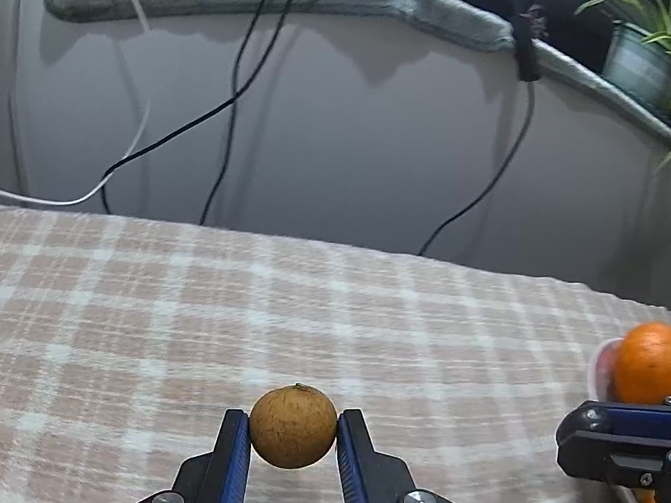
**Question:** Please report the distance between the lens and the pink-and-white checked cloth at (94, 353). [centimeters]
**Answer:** 18.5cm

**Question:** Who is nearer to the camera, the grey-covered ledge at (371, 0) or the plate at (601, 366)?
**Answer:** the plate

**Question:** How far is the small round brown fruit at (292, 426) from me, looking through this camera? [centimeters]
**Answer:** 11.1cm

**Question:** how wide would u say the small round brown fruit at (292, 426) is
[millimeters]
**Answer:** 24mm

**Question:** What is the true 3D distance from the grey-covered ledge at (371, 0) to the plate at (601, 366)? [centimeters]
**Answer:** 33.1cm

